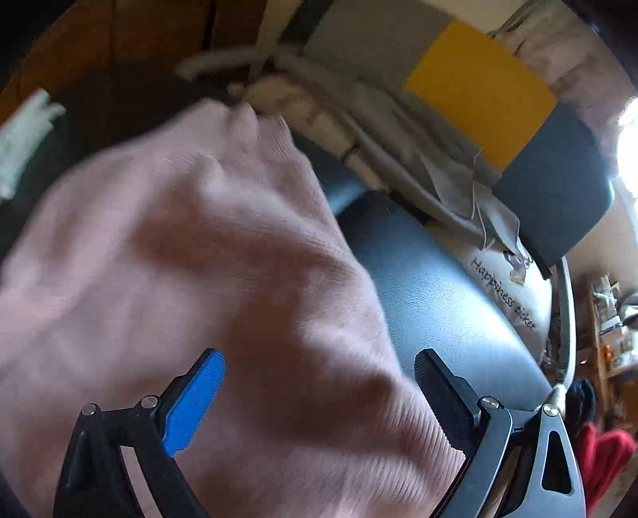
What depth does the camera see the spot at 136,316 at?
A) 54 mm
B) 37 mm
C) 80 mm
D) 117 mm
D

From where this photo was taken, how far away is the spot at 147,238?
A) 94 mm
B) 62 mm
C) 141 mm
C

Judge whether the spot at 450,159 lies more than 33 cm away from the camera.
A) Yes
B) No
A

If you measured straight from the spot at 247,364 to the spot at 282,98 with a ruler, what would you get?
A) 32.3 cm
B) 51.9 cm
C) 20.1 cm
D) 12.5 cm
B

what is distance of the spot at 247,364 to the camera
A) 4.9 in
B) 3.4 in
A

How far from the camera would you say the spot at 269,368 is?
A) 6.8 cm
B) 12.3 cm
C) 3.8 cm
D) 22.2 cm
B

